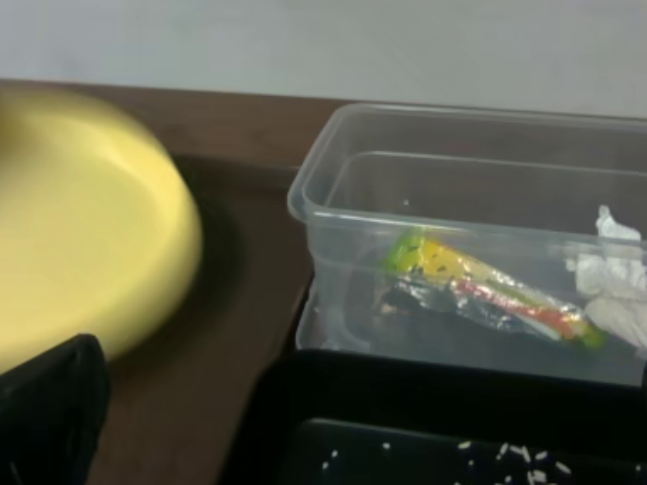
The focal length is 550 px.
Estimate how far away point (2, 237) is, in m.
0.31
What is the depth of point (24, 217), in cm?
32.5
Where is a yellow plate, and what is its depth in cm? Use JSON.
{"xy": [17, 240], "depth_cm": 31.4}
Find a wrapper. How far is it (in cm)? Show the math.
Position in the image: (454, 284)
Endpoints: (390, 252), (573, 342)
Apparent size = sqrt((573 - 390)^2 + (342 - 252)^2) = 204 px
True size: about 10.6 cm
Distance from the camera = focal length * true size / apparent size = 550 * 10.6 / 204 = 28.6 cm
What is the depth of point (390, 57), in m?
0.59
